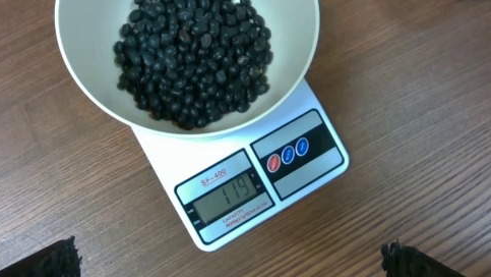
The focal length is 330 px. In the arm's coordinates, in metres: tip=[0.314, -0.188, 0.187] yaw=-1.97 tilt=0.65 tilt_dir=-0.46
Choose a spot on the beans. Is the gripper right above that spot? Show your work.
Beans: pixel (195, 53)
Where the gripper would land: (226, 224)
Gap right in the image ≈ -0.027 m
Gap up in the image ≈ 0.131 m
Image right, in the arm's axes = (cos(yaw), sin(yaw)) = (cos(-1.97), sin(-1.97)) = (-0.389, -0.921)
Image up, in the arm's axes = (-sin(yaw), cos(yaw)) = (0.921, -0.389)
Move = gap right · image right + gap up · image up = -0.027 · (-0.389, -0.921) + 0.131 · (0.921, -0.389) = (0.131, -0.026) m
Target = tip + move = (0.314, -0.188) + (0.131, -0.026) = (0.445, -0.214) m
Length of the move = √(0.131² + (-0.026)²) = 0.134 m
Lined up (within 0.02 m)? 0.134 ≥ 0.02, so no
